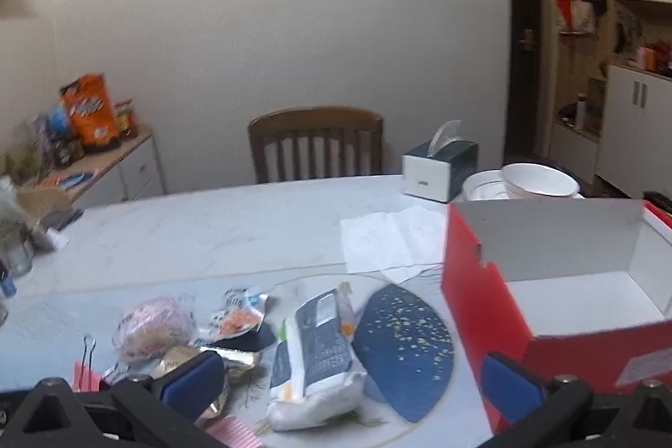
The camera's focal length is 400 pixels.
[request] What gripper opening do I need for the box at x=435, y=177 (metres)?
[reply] 0.088
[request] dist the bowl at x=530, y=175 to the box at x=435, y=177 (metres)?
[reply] 0.156
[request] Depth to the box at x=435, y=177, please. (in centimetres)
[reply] 62.9
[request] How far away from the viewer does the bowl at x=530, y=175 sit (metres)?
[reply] 0.543
